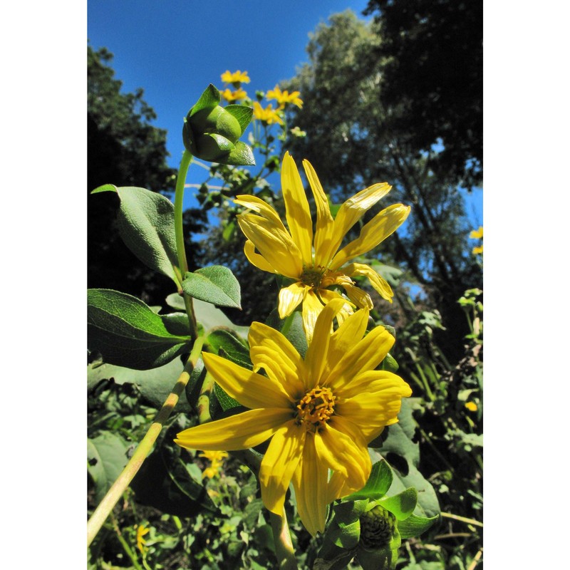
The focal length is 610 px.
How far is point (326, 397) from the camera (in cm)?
22.2
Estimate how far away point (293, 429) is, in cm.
21.6
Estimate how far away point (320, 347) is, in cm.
22.0
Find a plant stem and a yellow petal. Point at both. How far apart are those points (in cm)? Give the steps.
Plant stem: pixel (141, 448), depth: about 19.6 cm
Yellow petal: pixel (234, 430), depth: about 20.4 cm
Offset in the image plane: about 3.0 cm
Depth offset = 20.4 - 19.6 = 0.8 cm
Straight-line distance = sqrt(offset in the image plane^2 + depth offset^2) = sqrt(3.0^2 + 0.8^2) = 3.1 cm
